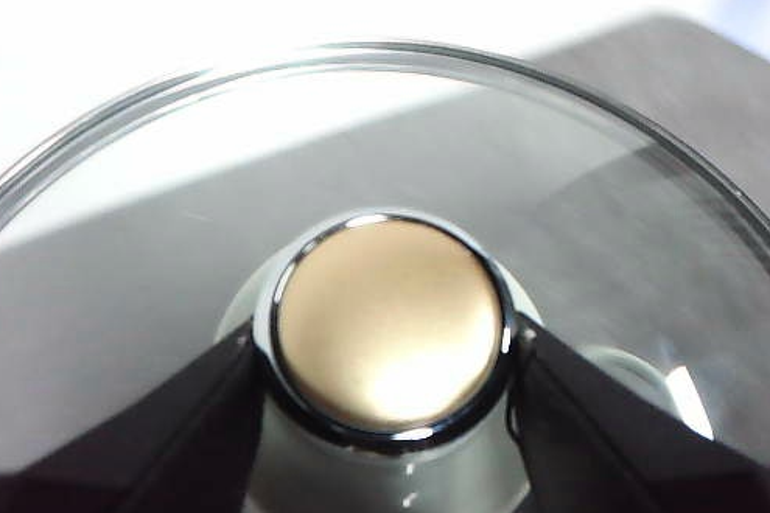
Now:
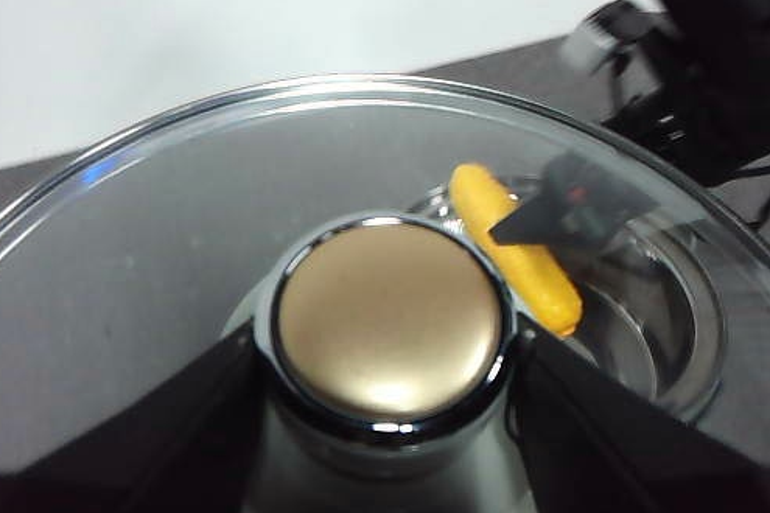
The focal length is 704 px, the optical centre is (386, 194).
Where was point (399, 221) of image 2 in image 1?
moved
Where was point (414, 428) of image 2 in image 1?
moved
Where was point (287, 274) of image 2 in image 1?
moved
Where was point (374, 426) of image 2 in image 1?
moved
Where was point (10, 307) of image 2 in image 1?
out of view
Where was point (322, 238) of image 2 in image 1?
moved
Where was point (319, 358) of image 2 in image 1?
moved
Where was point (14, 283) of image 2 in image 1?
out of view
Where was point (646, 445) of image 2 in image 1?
on the gripper
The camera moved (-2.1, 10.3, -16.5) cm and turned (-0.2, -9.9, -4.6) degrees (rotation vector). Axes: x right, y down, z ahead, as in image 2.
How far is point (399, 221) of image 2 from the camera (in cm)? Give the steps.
Same point in image 1: it moved, so can't triangulate
Depth by eye ≈ 12.2 cm
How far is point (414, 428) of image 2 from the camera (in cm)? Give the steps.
Same point in image 1: it moved, so can't triangulate
Depth by eye ≈ 9.9 cm
